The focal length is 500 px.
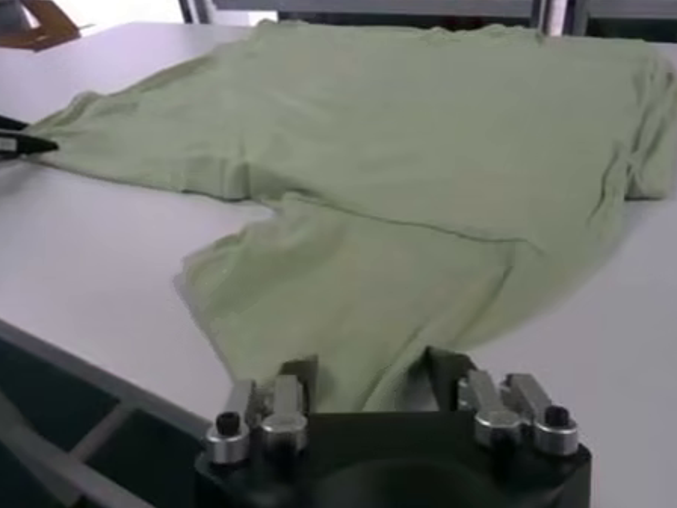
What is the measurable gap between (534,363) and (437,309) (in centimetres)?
5.3

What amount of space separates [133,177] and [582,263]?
13.61 inches

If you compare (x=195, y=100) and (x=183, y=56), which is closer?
(x=195, y=100)

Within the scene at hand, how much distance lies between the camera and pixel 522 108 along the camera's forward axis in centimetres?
44.1

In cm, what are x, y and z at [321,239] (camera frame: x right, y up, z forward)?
(-1.0, 0.9, 30.5)

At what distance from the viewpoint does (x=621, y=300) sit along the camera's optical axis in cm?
25.1

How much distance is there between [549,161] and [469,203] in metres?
0.085

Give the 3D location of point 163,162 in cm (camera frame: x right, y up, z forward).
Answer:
(-14.9, 7.8, 43.7)

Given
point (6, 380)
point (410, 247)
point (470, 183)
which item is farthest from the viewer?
point (6, 380)

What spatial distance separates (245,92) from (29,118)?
253 millimetres

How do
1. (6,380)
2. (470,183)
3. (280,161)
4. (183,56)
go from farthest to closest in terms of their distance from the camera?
(6,380), (183,56), (280,161), (470,183)

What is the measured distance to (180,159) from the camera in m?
0.438

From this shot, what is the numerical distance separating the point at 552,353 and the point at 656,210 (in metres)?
0.146

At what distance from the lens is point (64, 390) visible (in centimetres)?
112.5

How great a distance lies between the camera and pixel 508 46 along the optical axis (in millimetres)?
574

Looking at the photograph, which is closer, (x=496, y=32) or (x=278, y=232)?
(x=278, y=232)

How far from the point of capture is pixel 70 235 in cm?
35.8

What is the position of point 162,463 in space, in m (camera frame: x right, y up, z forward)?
(-0.320, -0.382, 0.922)

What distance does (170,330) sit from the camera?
26.9 centimetres

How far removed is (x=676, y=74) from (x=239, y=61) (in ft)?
1.611

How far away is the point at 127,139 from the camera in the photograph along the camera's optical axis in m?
0.488

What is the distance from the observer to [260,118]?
1.619 feet

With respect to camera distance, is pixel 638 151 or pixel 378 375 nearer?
pixel 378 375
